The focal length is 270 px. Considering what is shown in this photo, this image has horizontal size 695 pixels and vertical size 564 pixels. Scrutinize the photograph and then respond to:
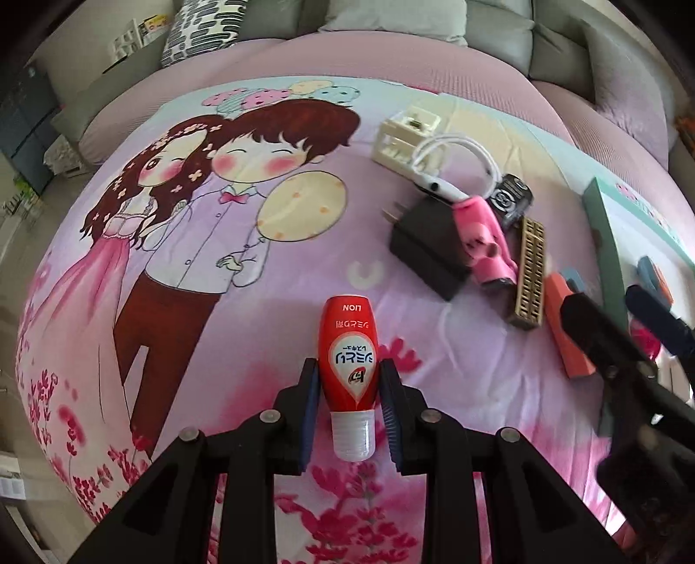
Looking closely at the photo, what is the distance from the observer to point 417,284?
0.492 ft

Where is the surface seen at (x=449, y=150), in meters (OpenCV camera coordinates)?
(0.089, -0.129, 0.193)

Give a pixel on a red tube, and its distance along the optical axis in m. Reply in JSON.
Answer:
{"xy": [349, 360], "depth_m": 0.108}

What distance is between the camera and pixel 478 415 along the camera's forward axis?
11.8 centimetres

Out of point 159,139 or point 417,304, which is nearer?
point 417,304

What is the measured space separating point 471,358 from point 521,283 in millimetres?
58

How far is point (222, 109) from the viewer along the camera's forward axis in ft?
0.793

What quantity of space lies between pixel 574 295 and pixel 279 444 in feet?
0.396

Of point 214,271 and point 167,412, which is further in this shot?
point 214,271

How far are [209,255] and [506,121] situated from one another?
0.350m

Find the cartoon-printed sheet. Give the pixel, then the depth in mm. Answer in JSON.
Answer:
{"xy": [183, 243], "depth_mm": 167}

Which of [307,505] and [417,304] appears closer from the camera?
[307,505]

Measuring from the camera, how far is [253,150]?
0.655ft

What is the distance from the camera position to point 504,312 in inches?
5.56

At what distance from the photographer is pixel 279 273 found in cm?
15.5

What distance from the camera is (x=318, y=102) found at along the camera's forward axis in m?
0.231

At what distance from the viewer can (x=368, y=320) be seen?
118mm

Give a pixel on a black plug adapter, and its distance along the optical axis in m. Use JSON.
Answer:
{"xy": [428, 243], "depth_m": 0.133}

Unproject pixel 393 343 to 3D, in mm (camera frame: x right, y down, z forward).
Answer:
(24, 23, 136)

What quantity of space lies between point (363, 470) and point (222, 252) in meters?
0.155
